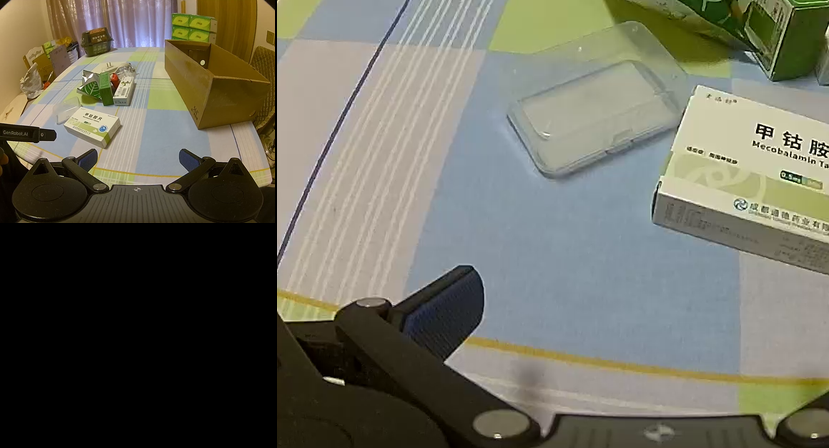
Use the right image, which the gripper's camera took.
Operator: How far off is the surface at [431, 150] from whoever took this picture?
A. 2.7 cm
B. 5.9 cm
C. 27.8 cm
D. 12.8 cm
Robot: C. 27.8 cm
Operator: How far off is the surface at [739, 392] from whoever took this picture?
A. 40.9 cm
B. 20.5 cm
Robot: B. 20.5 cm
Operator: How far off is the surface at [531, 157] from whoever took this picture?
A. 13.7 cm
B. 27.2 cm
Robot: B. 27.2 cm
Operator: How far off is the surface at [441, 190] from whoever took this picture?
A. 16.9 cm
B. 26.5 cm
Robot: B. 26.5 cm
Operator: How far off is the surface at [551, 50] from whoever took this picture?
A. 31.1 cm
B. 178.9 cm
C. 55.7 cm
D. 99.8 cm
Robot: A. 31.1 cm
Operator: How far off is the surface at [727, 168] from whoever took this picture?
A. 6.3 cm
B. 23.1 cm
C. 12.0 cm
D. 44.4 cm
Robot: B. 23.1 cm
